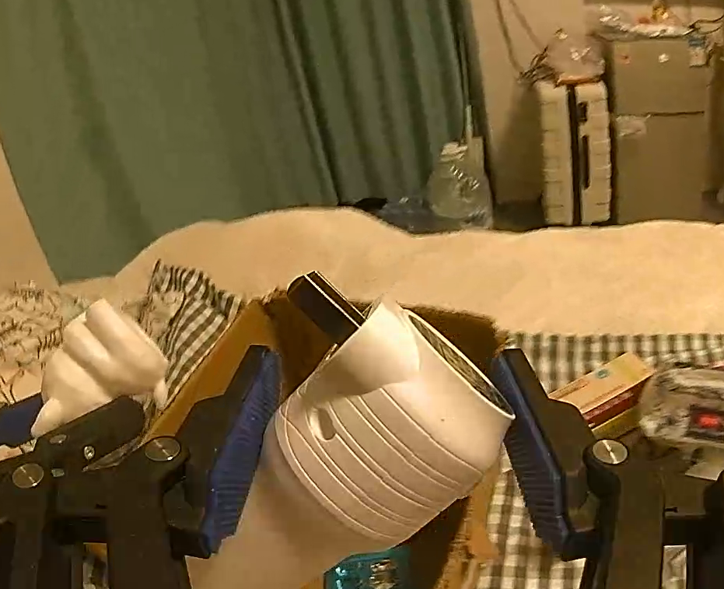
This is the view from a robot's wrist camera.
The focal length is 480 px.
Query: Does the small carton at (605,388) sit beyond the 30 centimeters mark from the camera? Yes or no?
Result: yes
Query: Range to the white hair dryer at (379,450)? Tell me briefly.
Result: 9.5 centimeters or so.
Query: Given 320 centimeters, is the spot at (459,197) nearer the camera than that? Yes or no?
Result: yes
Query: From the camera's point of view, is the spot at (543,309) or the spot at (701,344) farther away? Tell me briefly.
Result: The spot at (543,309), by depth.
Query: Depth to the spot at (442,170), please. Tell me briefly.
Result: The spot at (442,170) sits about 172.6 centimeters away.
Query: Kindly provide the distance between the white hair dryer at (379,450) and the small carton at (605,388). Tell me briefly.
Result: Estimated: 36.9 centimeters.
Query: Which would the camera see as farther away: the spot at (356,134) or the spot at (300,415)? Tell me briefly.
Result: My answer is the spot at (356,134).
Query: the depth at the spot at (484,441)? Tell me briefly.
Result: Roughly 9.6 centimeters from the viewpoint.
